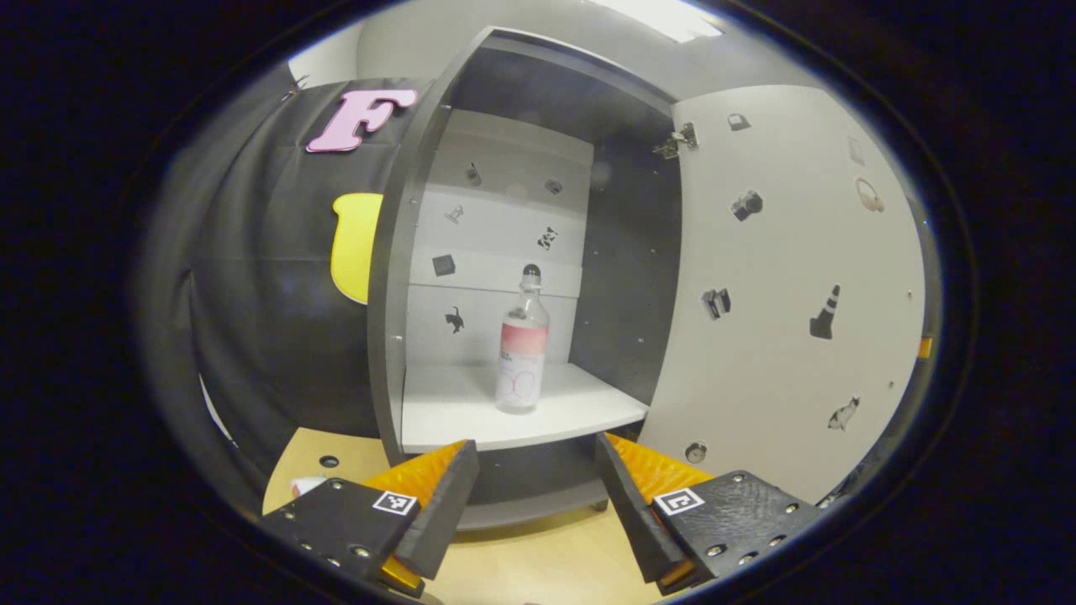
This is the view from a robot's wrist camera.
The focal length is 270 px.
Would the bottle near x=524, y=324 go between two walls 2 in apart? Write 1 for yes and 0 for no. 1
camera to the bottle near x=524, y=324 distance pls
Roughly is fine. The camera sees the bottle near x=524, y=324 at a depth of 6 in.
